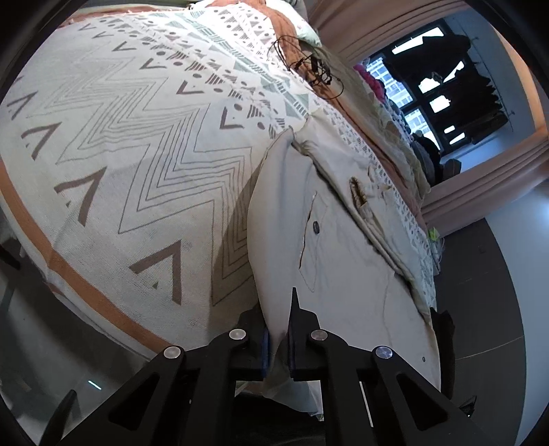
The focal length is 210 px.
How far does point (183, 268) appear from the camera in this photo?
0.451 feet

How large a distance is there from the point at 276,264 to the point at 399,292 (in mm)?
438

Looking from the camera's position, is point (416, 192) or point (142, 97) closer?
point (142, 97)

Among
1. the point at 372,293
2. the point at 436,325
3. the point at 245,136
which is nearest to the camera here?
the point at 245,136

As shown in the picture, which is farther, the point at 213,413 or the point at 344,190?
the point at 344,190

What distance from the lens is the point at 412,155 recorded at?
124.9cm

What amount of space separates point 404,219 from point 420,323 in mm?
477

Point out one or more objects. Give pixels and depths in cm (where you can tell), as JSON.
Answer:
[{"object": "patterned bedspread", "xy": [137, 144], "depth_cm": 14.0}, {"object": "window", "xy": [439, 89]}]

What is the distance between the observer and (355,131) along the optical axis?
73.3 cm

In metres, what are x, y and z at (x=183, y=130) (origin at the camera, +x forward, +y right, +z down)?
(0.181, -0.094, -0.111)

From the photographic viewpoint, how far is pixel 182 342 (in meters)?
0.118

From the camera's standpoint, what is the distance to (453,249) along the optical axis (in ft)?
5.428

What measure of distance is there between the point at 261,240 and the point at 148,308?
86 mm

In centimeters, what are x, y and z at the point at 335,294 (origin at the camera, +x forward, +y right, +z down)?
(24.2, 7.2, 6.7)

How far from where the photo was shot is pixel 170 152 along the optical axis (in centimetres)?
16.2

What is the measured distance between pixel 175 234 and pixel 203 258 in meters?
0.028

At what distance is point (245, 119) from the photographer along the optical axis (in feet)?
0.852

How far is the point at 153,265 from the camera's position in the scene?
12.3 centimetres
